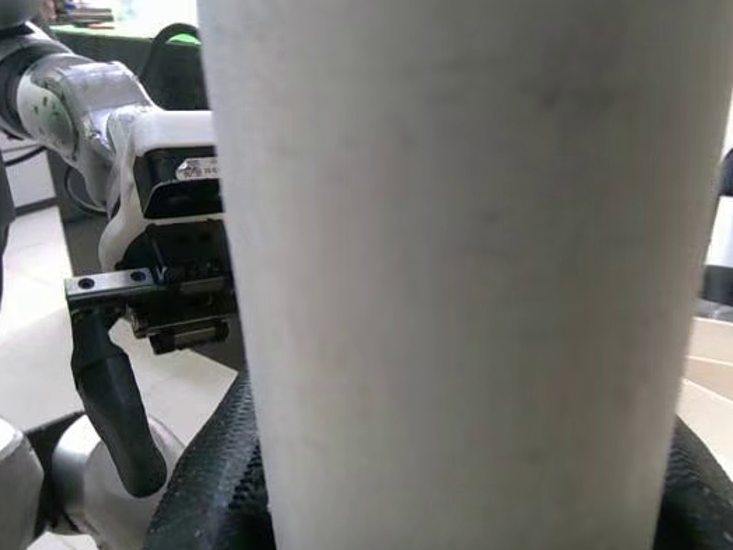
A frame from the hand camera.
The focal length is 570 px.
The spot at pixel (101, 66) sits 32 cm from the camera.
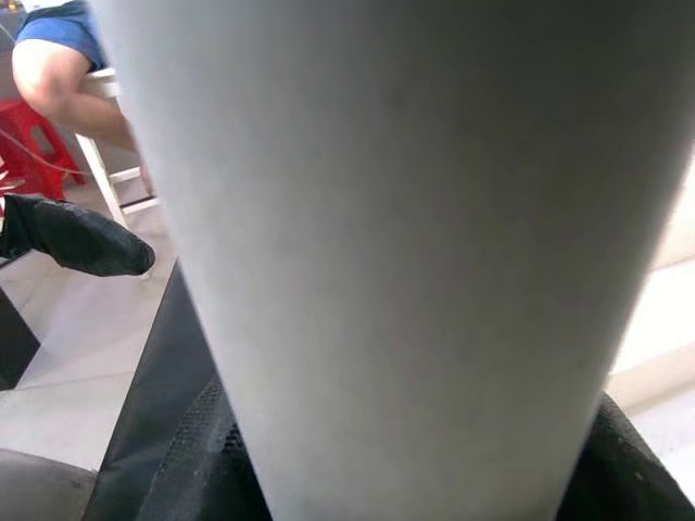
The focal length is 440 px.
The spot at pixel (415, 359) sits 5 cm from the camera.
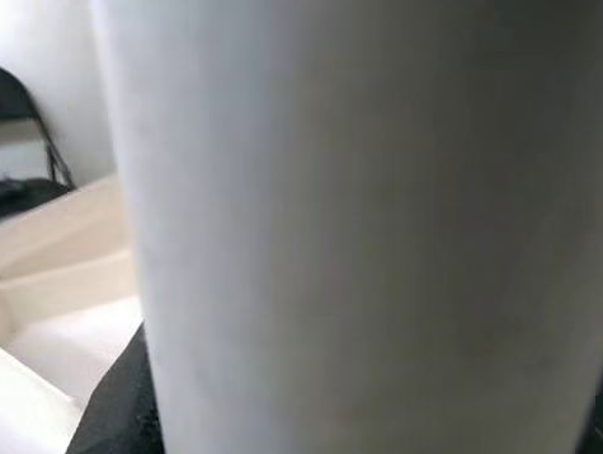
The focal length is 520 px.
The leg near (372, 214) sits 5 cm from the camera.
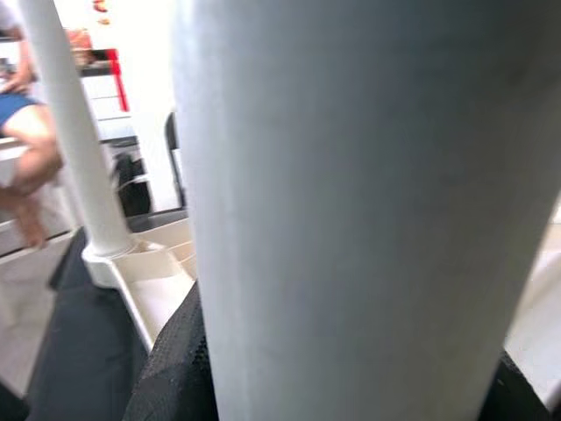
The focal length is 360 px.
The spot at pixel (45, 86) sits 32 cm from the camera.
